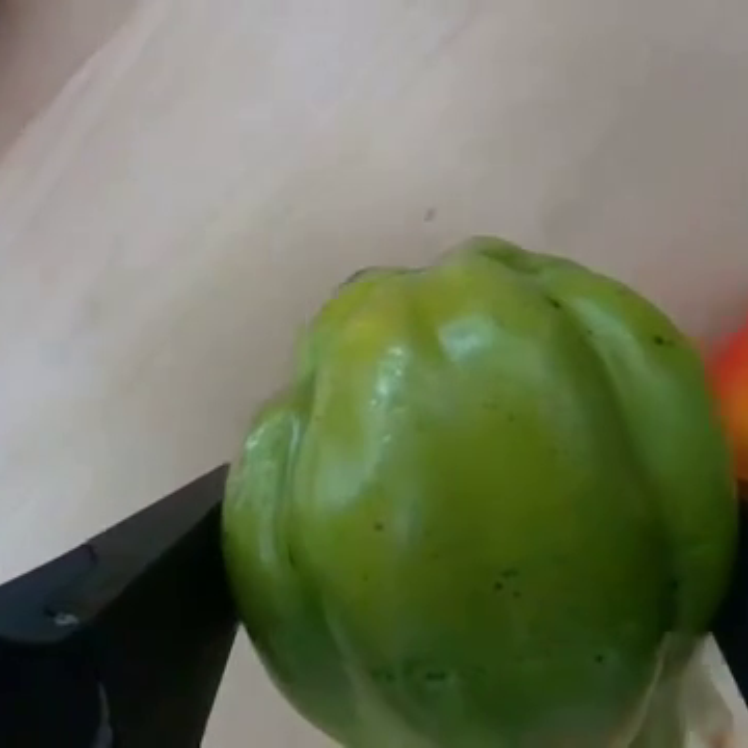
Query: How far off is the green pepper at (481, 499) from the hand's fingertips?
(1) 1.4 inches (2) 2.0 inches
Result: 1
